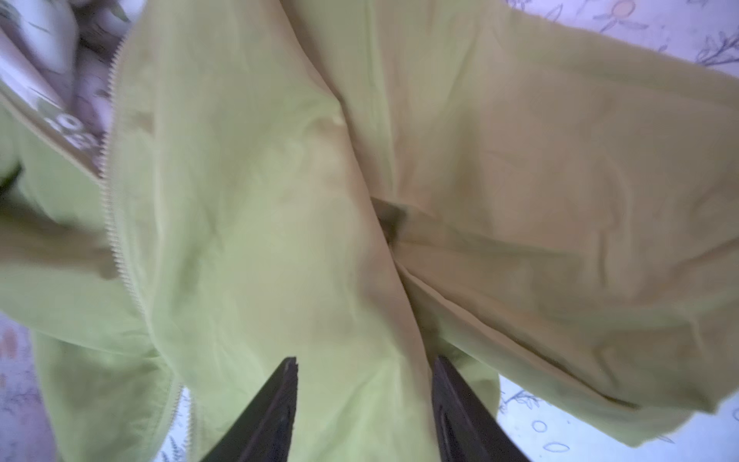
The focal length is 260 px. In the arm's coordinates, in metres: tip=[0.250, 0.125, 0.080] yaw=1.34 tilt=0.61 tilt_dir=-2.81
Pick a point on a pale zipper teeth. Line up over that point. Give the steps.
Pale zipper teeth: at (114, 241)
Going straight down, the gripper lands at: (386, 338)
Error right in the picture: about -0.170 m
Error up in the picture: about 0.044 m
Picture right, in the arm's axes = (cos(yaw), sin(yaw)) = (cos(1.34), sin(1.34)) = (0.229, 0.973)
Picture up, in the arm's axes = (-sin(yaw), cos(yaw)) = (-0.973, 0.229)
Move = error right * picture right + error up * picture up = -0.170 * (0.229, 0.973) + 0.044 * (-0.973, 0.229) = (-0.082, -0.155) m
New position = tip + move = (0.250, 0.125) + (-0.082, -0.155) = (0.168, -0.030) m
Length of the move = sqrt((-0.082)^2 + (-0.155)^2) = 0.175 m
Lined up before the move (within 0.02 m)? 0.175 >= 0.02, so no
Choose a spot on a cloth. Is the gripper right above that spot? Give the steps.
Cloth: at (550, 265)
Going straight down, the gripper lands at: (386, 338)
Error right in the picture: about 0.079 m
Error up in the picture: about 0.033 m
Picture right, in the arm's axes = (cos(yaw), sin(yaw)) = (cos(1.34), sin(1.34)) = (0.229, 0.973)
Picture up, in the arm's axes = (-sin(yaw), cos(yaw)) = (-0.973, 0.229)
Move = error right * picture right + error up * picture up = 0.079 * (0.229, 0.973) + 0.033 * (-0.973, 0.229) = (-0.014, 0.084) m
New position = tip + move = (0.250, 0.125) + (-0.014, 0.084) = (0.236, 0.209) m
Length of the move = sqrt((-0.014)^2 + 0.084^2) = 0.085 m
Lined up (within 0.02 m)? 0.085 >= 0.02, so no
